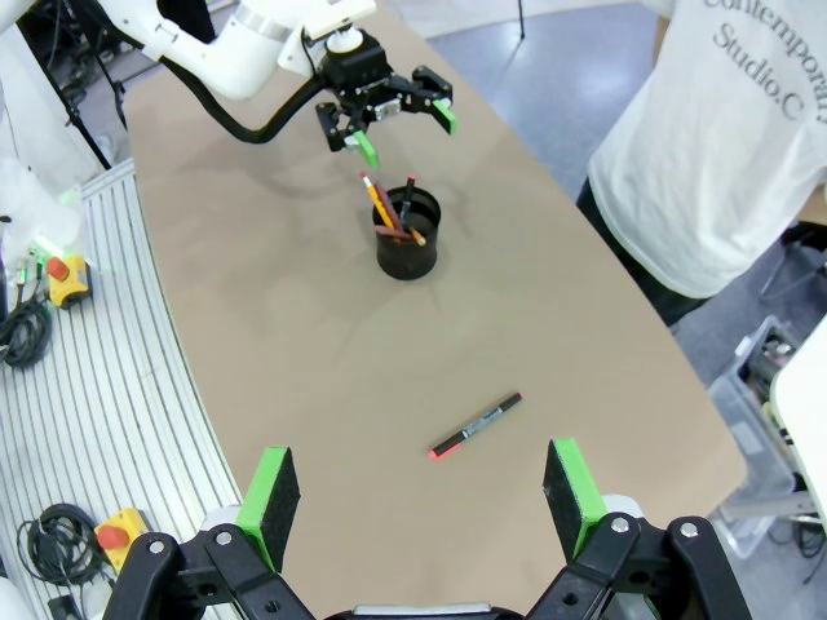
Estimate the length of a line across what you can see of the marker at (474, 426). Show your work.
Real span ≈ 13.2 cm
Opposite edges: (431, 456), (521, 396)
Apparent span = √((521 - 431)² + (456 - 396)²) = 108 px
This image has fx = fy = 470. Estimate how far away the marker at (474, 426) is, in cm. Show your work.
Depth = focal length · real span / apparent span = 470 · 13.2 / 108 = 57.4 cm
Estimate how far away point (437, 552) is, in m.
0.499
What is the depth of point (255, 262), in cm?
63.5
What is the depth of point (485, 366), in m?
0.582
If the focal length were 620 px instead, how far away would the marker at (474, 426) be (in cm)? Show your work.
Depth = focal length · real span / apparent span = 620 · 13.2 / 108 = 75.8 cm
